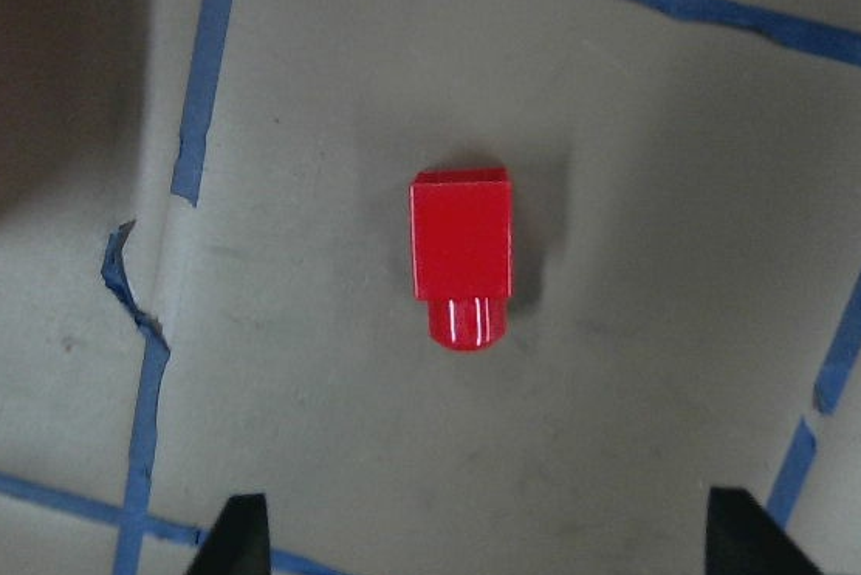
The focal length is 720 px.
(1) Determine how far the end effector tips are from the small red one-stud block.
Solution: Approximately 3.2in
